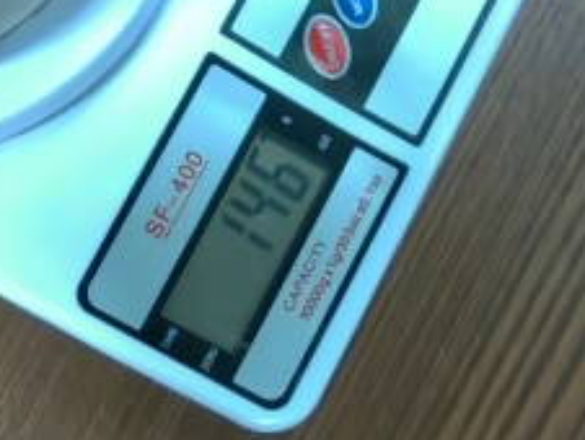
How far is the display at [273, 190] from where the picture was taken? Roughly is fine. The estimated depth of the display at [273, 190] from the camera is 20 cm.
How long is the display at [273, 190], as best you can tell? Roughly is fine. Physically, the display at [273, 190] is about 5 cm in length.
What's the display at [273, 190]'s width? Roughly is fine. Measured across, the display at [273, 190] comes to 2 cm.
